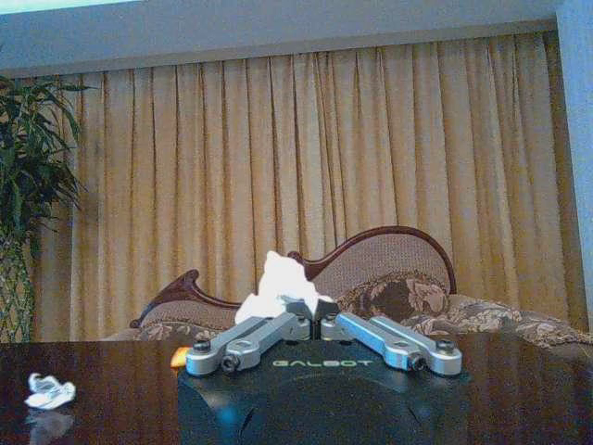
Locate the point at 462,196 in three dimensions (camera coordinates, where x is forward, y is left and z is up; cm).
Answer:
(239.2, -112.4, 19.2)

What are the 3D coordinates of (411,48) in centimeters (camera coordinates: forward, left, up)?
(250.7, -82.7, 122.8)

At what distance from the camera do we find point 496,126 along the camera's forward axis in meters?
2.378

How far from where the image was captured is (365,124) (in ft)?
8.228

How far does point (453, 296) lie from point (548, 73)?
177.3 centimetres

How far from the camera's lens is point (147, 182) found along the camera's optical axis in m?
2.587

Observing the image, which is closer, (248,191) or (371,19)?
(371,19)

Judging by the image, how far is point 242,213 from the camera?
2494 mm

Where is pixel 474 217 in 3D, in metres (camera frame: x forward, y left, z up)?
(2.369, -1.193, 0.051)

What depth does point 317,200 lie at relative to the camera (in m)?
2.417

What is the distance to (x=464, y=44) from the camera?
2.481 meters

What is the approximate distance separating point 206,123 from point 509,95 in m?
2.091

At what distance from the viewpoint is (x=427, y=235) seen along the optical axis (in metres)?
1.887

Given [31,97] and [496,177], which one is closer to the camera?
[31,97]

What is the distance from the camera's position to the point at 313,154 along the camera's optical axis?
96.22 inches

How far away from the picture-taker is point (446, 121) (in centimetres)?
244.5

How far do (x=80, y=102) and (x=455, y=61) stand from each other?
106.76 inches

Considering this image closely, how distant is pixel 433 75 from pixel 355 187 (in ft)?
3.085

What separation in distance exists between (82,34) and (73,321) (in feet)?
6.134

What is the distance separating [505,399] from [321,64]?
2508 millimetres

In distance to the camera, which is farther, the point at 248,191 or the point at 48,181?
the point at 248,191
